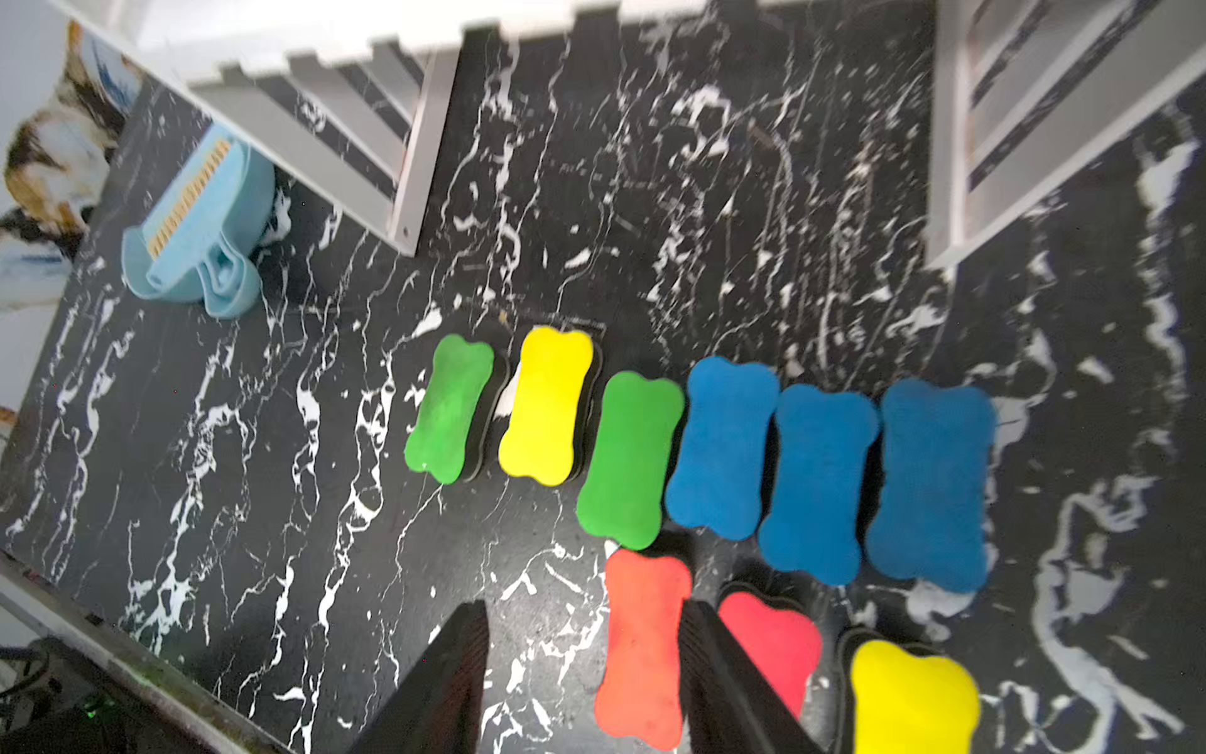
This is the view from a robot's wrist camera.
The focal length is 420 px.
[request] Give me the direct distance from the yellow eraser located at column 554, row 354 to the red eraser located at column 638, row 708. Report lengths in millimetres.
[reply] 150mm
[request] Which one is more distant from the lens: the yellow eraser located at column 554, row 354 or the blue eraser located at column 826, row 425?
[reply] the yellow eraser
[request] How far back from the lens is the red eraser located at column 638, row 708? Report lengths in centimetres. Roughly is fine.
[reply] 18cm
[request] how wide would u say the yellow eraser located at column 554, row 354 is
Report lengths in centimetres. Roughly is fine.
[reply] 3cm
